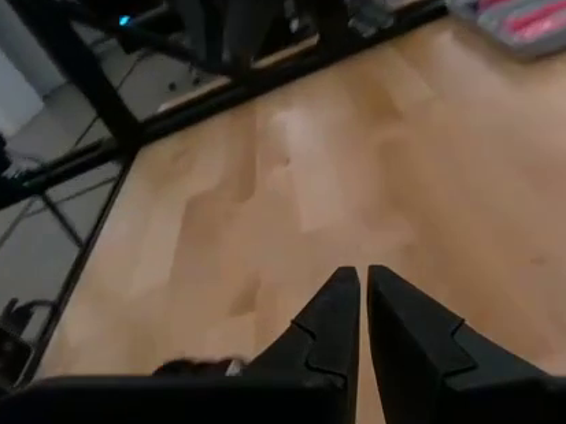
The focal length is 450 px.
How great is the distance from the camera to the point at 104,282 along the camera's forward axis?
0.449m

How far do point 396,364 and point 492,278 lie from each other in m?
0.216

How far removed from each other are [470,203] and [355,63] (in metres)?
0.377

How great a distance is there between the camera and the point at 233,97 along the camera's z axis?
68.8 centimetres

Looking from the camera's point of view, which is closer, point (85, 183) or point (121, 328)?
point (121, 328)

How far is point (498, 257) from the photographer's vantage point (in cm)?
27.0

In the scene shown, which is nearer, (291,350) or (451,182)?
(291,350)

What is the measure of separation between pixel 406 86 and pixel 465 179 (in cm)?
20.6

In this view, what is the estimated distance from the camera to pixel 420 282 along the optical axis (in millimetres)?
281

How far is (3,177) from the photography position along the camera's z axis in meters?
0.757

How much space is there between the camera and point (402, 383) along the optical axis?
7.1cm

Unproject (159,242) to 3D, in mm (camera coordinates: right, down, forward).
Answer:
(-124, 31, 464)

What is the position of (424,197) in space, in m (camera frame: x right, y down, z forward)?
(0.112, -0.011, 0.345)

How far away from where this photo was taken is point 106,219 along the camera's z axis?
567 millimetres

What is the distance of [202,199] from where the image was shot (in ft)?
1.645

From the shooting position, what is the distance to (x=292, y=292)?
32.6 centimetres

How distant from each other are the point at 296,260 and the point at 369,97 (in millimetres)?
263

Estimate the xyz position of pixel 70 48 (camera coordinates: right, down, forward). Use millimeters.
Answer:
(-293, -227, 638)

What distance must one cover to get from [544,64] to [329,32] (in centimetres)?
32.3

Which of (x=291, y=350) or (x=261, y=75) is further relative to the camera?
(x=261, y=75)

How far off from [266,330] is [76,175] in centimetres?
56.6

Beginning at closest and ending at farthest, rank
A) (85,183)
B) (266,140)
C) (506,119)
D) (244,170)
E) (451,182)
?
1. (451,182)
2. (506,119)
3. (244,170)
4. (266,140)
5. (85,183)

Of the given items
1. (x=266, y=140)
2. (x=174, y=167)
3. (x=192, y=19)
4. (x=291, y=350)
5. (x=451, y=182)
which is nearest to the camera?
(x=291, y=350)
